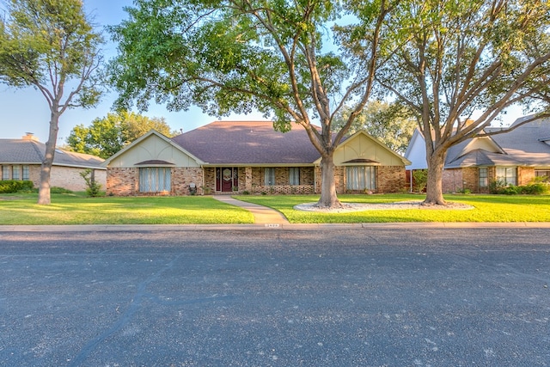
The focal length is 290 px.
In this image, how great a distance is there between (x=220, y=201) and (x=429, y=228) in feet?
35.4

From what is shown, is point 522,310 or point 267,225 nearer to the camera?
point 522,310

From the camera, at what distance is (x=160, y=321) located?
3238mm

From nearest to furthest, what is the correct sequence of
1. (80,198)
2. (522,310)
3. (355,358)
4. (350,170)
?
(355,358), (522,310), (80,198), (350,170)

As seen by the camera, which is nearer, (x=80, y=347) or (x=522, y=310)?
(x=80, y=347)

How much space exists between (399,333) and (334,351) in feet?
2.58

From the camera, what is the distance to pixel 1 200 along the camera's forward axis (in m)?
17.2

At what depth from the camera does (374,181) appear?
2308 centimetres

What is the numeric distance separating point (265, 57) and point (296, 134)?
588 inches

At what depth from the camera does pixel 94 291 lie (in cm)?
411

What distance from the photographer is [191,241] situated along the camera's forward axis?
7410 mm

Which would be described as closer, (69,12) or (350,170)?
(69,12)

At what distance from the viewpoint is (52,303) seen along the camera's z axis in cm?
372

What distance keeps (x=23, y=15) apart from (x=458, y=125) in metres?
22.8

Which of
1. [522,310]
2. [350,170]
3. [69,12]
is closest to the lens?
[522,310]

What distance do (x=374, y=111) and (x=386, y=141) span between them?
4945 millimetres

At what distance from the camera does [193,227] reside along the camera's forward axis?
364 inches

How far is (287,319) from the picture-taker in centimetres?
329

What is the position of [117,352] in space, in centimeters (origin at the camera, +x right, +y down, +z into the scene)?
(-146, 157, 266)

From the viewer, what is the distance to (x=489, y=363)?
2484mm

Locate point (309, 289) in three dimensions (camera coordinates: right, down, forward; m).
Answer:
(0.51, 1.54, 4.18)

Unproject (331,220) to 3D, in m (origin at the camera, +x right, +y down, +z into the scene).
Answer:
(1.94, 1.27, 9.86)

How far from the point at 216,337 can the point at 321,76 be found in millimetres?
14675
